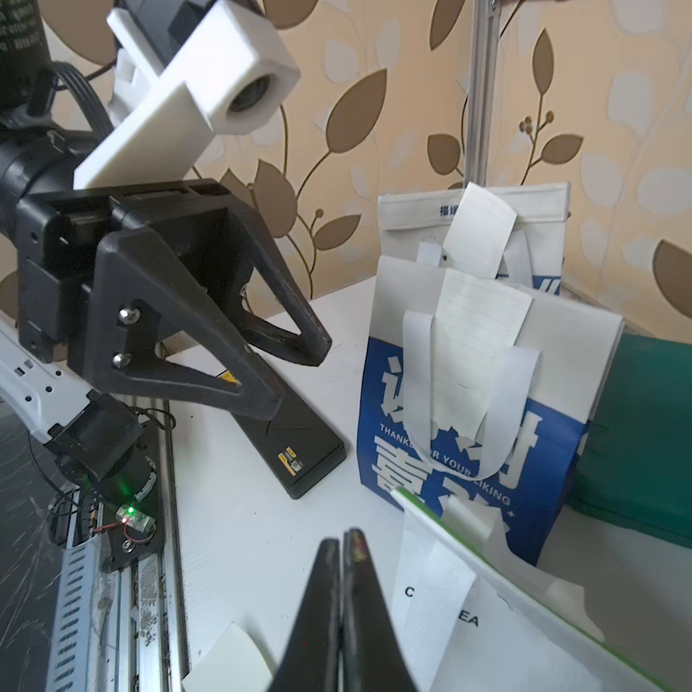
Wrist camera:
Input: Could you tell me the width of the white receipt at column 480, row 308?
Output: 0.060 m
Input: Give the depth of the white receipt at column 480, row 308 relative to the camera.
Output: 0.320 m
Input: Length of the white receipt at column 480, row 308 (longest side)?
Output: 0.136 m
